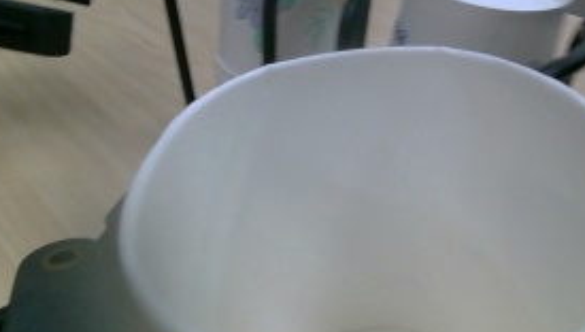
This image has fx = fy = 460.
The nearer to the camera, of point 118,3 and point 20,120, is point 20,120.
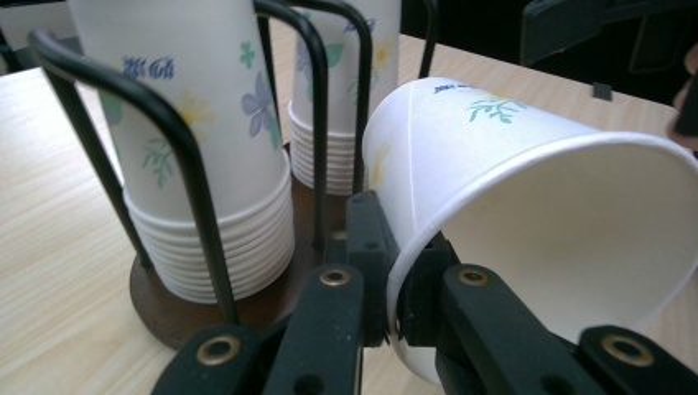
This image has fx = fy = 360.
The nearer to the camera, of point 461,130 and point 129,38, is point 461,130.
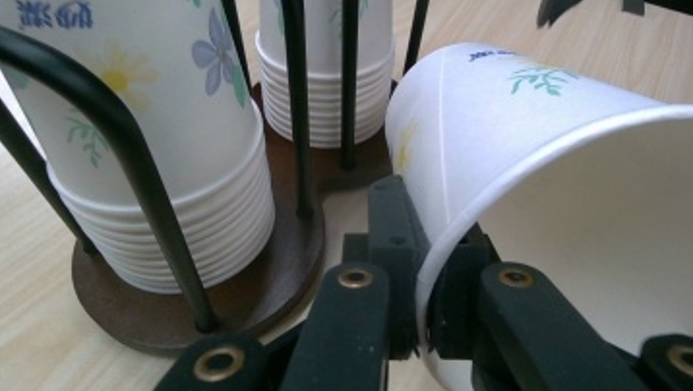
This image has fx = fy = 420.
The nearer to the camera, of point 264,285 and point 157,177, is point 157,177.
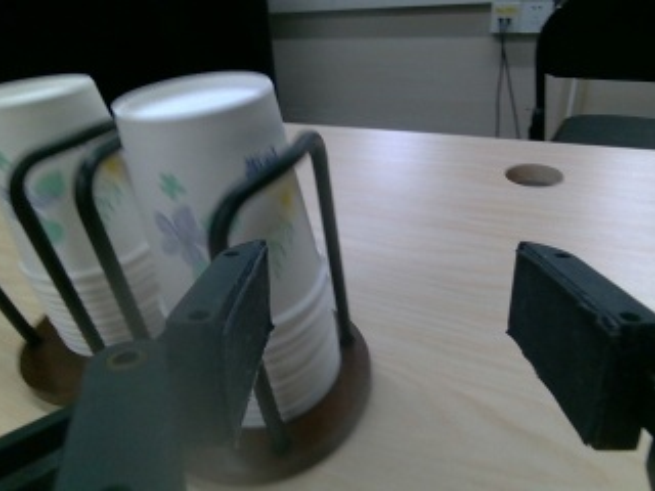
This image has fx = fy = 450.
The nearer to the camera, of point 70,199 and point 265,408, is point 265,408.
